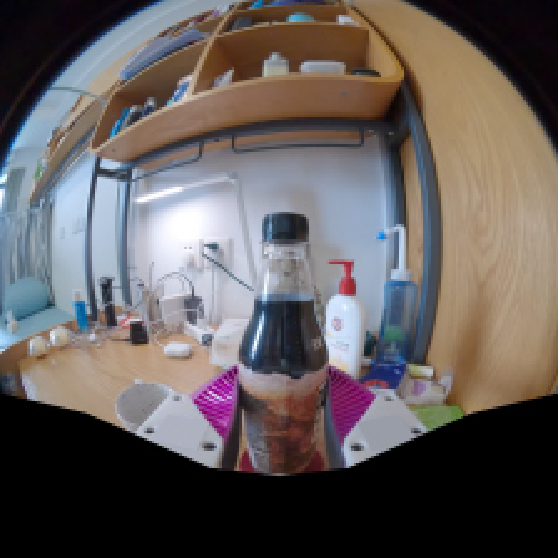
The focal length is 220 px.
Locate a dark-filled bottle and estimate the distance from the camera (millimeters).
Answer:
(282, 337), 100 millimeters

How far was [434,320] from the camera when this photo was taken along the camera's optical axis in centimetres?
31.4

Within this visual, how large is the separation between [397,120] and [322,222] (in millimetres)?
332

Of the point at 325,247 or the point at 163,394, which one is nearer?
the point at 163,394

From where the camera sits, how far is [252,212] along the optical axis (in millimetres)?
570

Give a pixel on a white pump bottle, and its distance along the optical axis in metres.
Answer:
[345,325], 0.308 metres

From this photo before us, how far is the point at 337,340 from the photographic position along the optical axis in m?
0.321

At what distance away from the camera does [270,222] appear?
10.5 centimetres

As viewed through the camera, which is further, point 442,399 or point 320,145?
point 320,145

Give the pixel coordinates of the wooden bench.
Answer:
[100,379]

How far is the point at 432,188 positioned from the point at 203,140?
51.3 centimetres

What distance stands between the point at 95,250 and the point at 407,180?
0.995 m

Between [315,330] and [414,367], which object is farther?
[414,367]

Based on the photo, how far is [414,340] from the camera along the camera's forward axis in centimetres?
33.7

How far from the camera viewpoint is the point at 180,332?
1.735 feet

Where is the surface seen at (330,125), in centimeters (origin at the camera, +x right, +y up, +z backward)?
(11.0, 33.7, -38.6)

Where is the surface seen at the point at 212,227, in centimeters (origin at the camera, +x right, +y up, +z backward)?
(-19.4, 14.3, -59.5)

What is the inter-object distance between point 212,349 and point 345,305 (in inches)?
9.45

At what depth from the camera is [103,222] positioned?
0.586 meters

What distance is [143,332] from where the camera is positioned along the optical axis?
0.442 m
